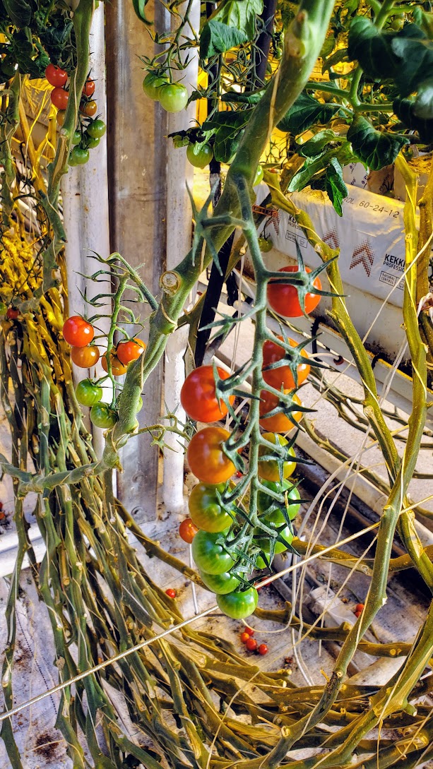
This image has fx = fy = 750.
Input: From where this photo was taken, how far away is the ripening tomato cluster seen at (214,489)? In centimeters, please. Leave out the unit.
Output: 50.1
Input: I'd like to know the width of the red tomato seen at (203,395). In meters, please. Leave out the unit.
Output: 0.033
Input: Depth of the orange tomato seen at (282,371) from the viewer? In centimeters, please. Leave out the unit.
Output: 45.4
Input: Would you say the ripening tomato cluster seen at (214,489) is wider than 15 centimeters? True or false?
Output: False
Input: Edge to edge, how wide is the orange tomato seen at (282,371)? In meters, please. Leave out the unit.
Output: 0.030
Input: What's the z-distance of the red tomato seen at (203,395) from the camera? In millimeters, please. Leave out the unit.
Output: 441
